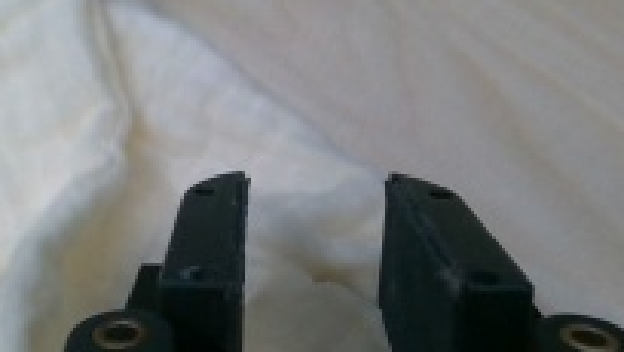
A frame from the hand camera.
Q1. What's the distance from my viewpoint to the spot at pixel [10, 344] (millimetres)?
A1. It's 95 mm away.

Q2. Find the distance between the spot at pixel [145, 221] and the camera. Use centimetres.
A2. About 12 cm from the camera.

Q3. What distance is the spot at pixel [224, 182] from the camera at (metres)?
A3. 0.09 m.

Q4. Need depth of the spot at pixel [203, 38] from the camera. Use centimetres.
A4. Somewhere near 16 cm.

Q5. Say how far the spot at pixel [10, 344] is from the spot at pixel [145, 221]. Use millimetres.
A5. About 33 mm.

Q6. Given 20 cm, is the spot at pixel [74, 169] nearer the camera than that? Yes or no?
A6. yes

